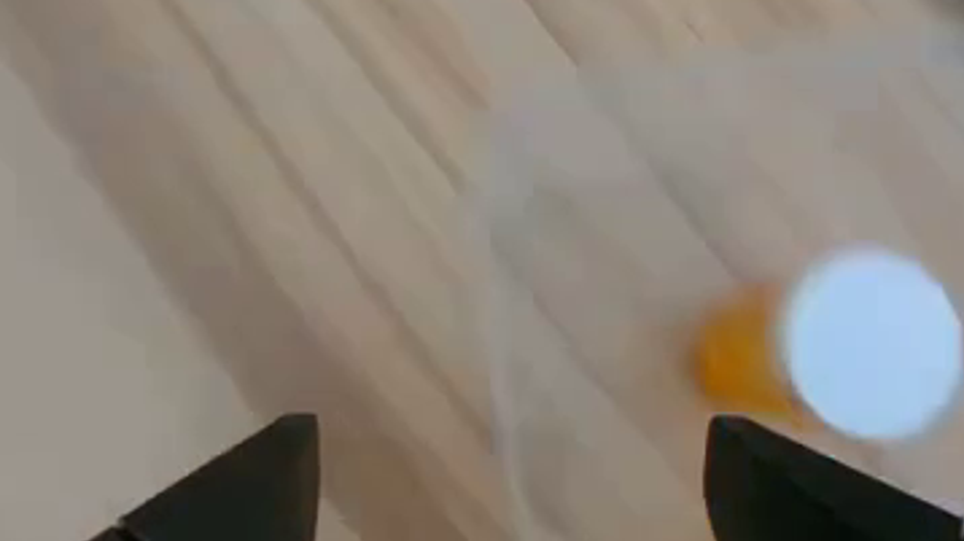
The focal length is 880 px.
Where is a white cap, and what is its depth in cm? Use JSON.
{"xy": [868, 316], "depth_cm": 21.6}
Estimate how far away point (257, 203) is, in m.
0.271
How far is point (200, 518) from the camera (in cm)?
7.6
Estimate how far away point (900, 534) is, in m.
0.073
